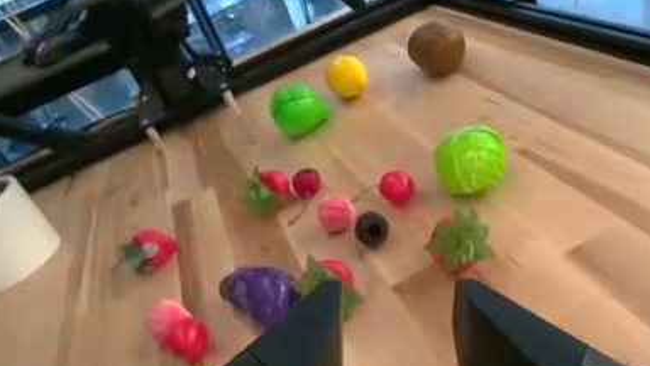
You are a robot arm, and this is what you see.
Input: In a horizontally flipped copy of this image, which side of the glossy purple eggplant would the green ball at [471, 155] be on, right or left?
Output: Left
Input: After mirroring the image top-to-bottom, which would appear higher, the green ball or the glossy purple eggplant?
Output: The glossy purple eggplant
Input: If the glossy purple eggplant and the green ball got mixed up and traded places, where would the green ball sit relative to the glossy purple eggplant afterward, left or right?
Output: Left
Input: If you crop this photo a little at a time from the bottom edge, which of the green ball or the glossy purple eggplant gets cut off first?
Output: The glossy purple eggplant
